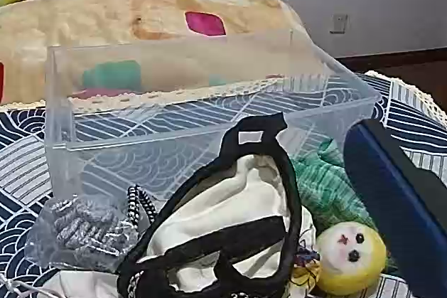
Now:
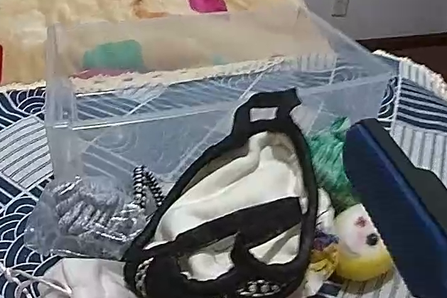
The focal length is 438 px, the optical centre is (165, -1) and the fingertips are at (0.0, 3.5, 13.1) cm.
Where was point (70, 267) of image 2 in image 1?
[67, 278]
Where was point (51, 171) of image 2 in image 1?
[50, 189]
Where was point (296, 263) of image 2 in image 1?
[277, 277]
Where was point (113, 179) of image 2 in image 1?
[110, 197]
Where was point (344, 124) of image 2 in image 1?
[330, 146]
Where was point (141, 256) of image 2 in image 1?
[133, 269]
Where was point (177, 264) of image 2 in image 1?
[166, 277]
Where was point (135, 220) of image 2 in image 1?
[128, 236]
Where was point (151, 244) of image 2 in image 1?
[142, 258]
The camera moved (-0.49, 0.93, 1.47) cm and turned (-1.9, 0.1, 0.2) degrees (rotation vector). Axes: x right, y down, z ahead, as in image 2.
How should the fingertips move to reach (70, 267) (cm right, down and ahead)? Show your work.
In image 1: (67, 278)
Lens distortion: too large to triangulate
Depth by eye ≈ 18.0 cm
Right of the camera ≈ -4.6 cm
Down from the camera ≈ 13.0 cm
Offset = (right, down, depth) − fingertips = (-4.6, 13.0, 18.0) − (0.0, 3.5, 13.1) = (-4.6, 9.5, 4.9) cm
Between the fingers? no
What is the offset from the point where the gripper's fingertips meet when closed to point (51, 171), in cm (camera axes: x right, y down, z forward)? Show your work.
In image 1: (50, 189)
Lens distortion: too large to triangulate
Depth by eye ≈ 30.5 cm
Right of the camera ≈ -8.6 cm
Down from the camera ≈ 13.0 cm
Offset = (right, down, depth) − fingertips = (-8.6, 13.0, 30.5) − (0.0, 3.5, 13.1) = (-8.6, 9.5, 17.4) cm
Between the fingers? no
